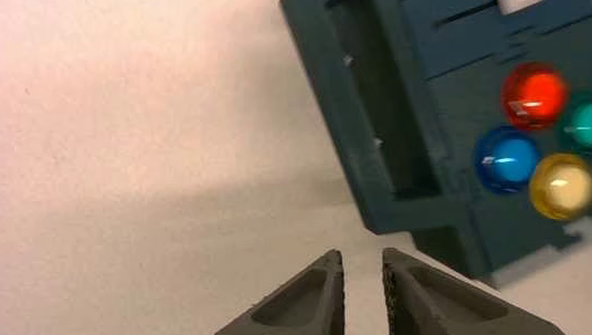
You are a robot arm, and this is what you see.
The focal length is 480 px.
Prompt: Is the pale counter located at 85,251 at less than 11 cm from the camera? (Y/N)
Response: N

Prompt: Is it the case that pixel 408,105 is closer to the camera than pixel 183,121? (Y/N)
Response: Y

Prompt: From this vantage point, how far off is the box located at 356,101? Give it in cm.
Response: 21.4 cm

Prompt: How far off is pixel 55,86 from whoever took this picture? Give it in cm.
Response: 28.1 cm

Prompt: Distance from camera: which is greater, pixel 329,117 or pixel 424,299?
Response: pixel 329,117

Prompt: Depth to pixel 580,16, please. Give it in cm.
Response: 22.7 cm

